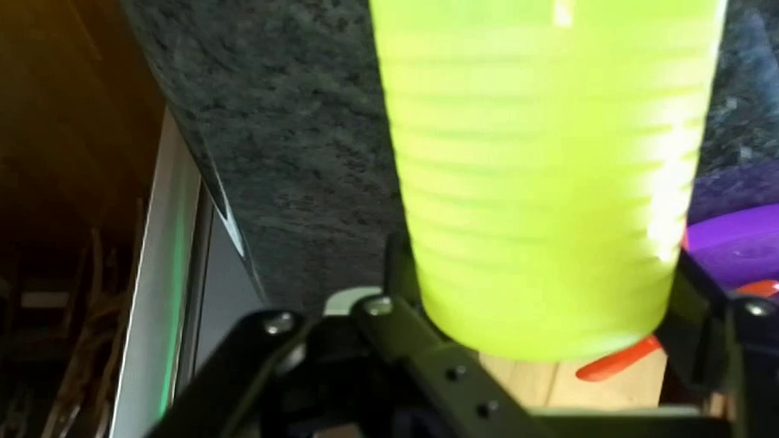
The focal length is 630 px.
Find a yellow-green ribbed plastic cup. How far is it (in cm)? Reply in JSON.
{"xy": [549, 15], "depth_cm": 9.7}
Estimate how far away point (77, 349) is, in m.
2.408
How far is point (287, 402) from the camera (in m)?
0.109
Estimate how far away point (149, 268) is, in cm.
69.0
